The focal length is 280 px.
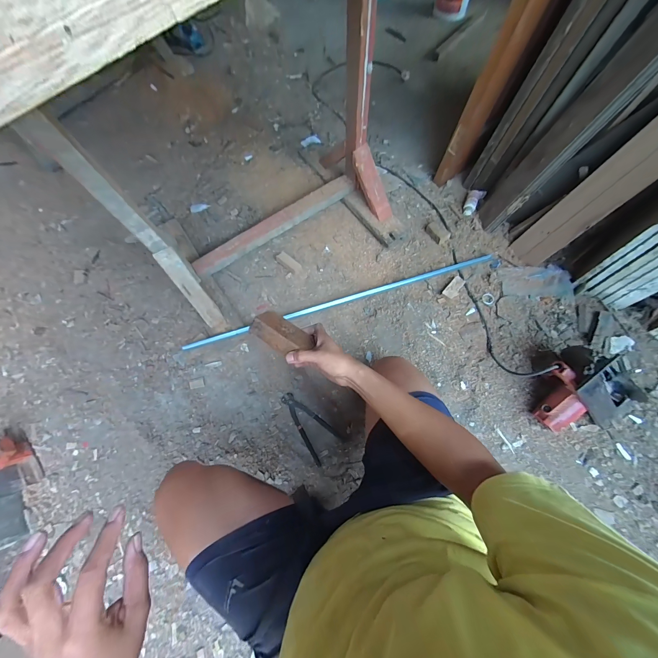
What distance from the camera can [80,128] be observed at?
130.6 cm

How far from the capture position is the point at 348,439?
2.670ft

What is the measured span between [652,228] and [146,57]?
6.935 ft

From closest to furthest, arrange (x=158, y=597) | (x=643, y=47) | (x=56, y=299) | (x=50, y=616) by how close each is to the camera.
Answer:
(x=50, y=616) < (x=643, y=47) < (x=158, y=597) < (x=56, y=299)

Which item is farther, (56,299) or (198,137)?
(198,137)

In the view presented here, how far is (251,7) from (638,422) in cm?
247.0

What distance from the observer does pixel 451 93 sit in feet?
4.216

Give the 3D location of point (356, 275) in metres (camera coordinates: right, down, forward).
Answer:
(0.096, -0.189, 0.996)

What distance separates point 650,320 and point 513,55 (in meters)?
0.837

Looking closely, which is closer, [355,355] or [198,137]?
[355,355]

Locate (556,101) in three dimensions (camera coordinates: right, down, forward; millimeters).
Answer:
(619, -617, 770)

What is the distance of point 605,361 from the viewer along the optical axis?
681mm

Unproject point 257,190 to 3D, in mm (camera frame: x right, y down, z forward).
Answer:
(-283, -551, 1125)

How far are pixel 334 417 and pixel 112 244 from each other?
108.8 centimetres

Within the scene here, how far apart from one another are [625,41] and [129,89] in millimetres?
1822

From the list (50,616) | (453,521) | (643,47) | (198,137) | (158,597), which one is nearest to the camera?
(50,616)

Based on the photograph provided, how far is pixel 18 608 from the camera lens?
0.784ft

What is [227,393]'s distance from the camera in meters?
0.877

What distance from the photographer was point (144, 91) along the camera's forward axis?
1.328 m

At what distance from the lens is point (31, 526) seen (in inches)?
30.11

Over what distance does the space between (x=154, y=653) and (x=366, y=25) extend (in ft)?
5.090

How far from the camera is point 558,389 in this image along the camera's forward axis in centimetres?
78.2

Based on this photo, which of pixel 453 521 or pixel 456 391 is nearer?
pixel 453 521
